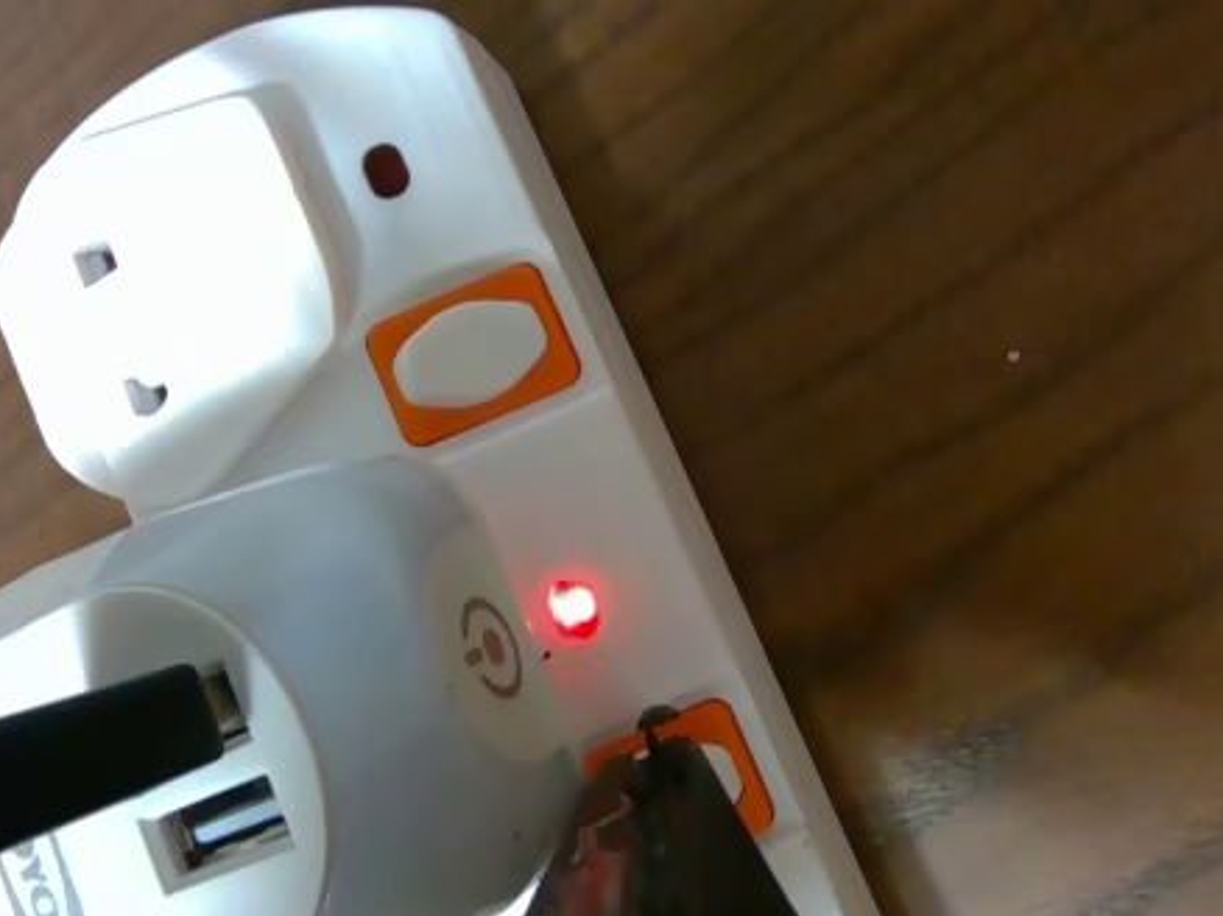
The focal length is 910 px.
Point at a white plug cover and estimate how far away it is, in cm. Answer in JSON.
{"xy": [168, 308], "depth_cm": 10.9}
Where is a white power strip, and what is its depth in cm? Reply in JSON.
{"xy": [300, 294], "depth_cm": 10.3}
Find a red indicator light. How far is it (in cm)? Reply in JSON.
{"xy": [573, 604], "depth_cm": 10.1}
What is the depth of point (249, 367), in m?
0.11
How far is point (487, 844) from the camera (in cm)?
7.7
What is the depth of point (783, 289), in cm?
11.6
